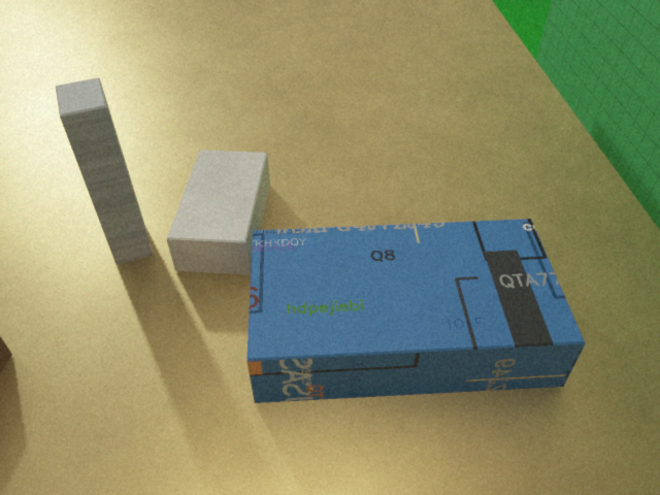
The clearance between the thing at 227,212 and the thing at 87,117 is 1.6 centimetres.
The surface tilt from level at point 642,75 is 90°.
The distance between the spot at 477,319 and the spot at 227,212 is 14.4 centimetres.
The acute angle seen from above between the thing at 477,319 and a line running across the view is 3°.
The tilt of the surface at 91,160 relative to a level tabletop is 90°.
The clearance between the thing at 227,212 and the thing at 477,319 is 0.5 centimetres.
